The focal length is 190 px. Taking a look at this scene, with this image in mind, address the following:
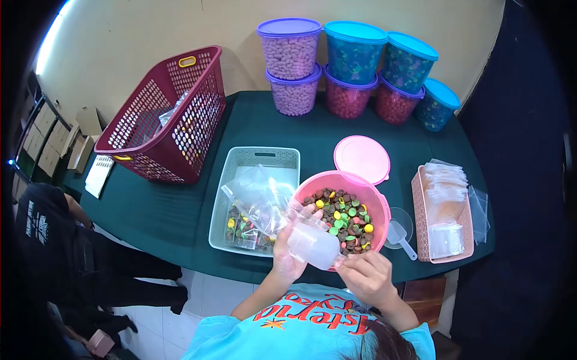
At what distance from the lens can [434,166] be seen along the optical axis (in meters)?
0.46

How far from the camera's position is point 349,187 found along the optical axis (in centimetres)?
46.3

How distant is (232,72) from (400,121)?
0.80 metres

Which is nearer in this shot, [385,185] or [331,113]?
[385,185]

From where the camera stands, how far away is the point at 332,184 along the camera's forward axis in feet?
1.53

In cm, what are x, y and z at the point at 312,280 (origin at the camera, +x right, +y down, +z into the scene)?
(4.9, 27.6, 41.8)

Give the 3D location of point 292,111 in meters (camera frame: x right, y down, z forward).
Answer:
(-0.002, -0.247, 0.697)

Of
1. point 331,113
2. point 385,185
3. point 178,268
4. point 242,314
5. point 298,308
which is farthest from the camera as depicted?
point 178,268

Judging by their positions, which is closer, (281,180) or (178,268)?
(281,180)

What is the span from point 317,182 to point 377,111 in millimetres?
466

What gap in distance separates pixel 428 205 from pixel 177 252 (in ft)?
2.63

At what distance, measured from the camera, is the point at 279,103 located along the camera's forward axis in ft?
2.24

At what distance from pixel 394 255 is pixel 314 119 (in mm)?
574

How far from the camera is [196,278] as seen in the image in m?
1.09

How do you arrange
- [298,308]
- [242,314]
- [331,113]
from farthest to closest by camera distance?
[331,113], [242,314], [298,308]

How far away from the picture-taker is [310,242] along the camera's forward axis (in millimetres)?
251

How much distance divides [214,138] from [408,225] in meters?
0.79

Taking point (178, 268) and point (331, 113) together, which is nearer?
point (331, 113)

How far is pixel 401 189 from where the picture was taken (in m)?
0.54

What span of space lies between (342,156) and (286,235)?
432mm

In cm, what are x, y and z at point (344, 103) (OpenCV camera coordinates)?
(18.9, -26.2, 63.3)

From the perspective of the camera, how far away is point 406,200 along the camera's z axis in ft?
1.72

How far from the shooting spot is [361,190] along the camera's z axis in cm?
45.3
